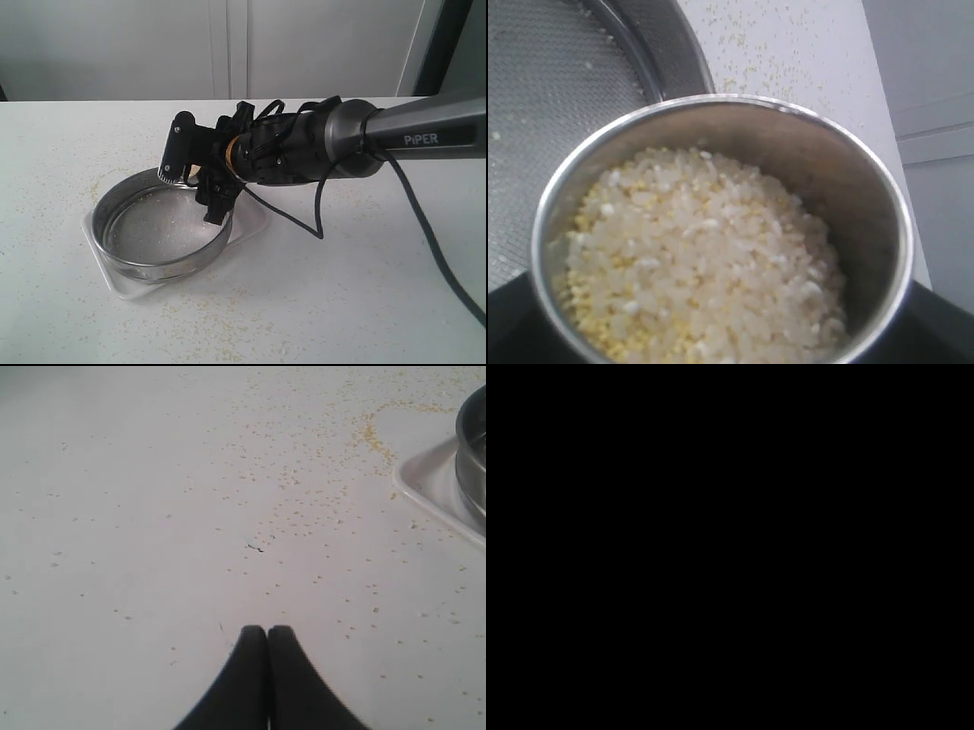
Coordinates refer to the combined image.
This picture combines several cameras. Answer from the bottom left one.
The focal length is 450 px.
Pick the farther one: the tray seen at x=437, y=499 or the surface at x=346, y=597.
That's the tray seen at x=437, y=499.

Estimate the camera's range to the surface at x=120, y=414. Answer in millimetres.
Roughly 496 millimetres from the viewpoint.

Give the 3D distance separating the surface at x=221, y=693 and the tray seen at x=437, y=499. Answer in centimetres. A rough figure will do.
It comes to 30 centimetres.

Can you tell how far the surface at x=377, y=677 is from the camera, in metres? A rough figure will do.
Estimated at 0.25 metres.

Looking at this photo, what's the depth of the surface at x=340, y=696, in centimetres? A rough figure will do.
24 centimetres, roughly.

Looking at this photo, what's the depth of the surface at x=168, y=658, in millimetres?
Approximately 272 millimetres.

